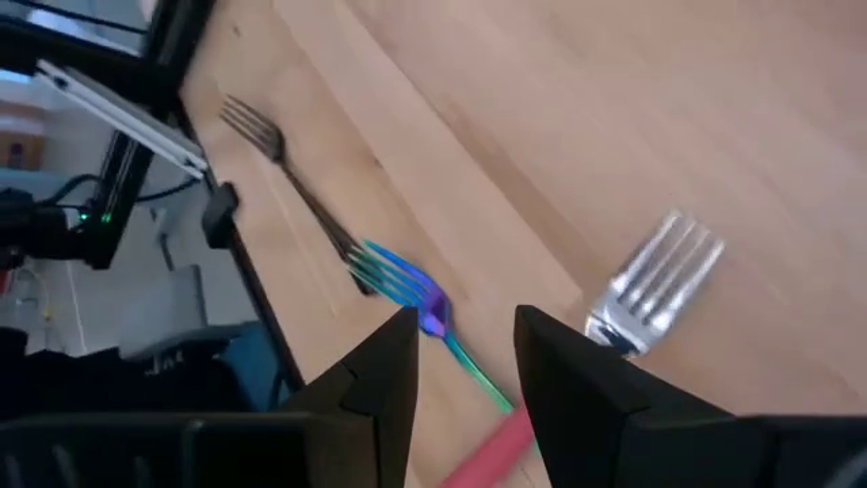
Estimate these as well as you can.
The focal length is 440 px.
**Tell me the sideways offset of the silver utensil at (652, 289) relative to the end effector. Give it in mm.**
Right: 69 mm.

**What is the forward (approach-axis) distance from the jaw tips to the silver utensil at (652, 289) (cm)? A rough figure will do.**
5 cm.

